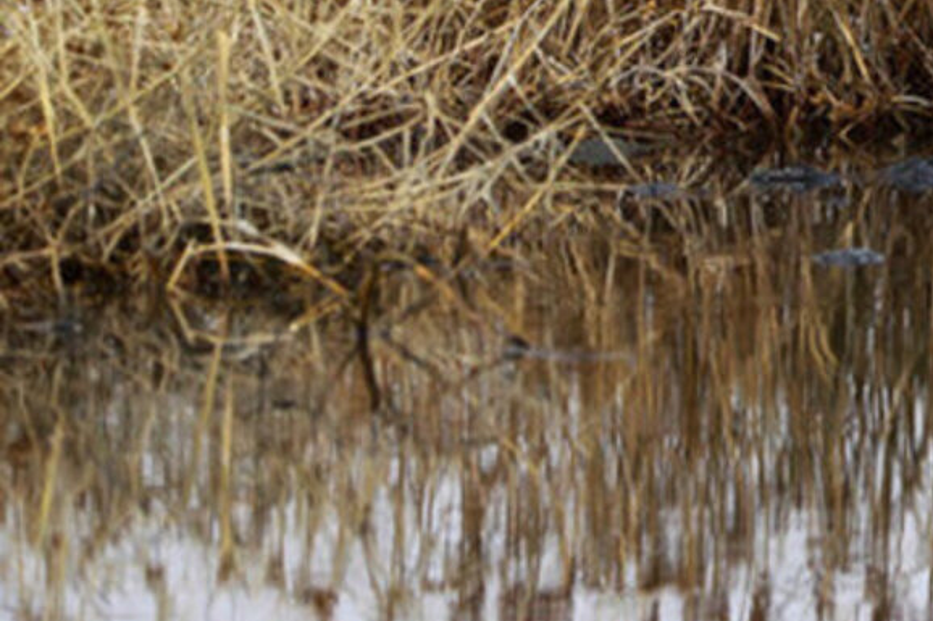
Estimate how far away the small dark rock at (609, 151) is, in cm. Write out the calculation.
Edges: (571, 150), (648, 155)
Real size: about 17.6 cm
Apparent size = sqrt((648 - 571)^2 + (155 - 150)^2) = 77 px
Focal length: about 7250 px
Distance from the camera = focal length * real size / apparent size = 7250 * 17.6 / 77 = 1657.1 cm
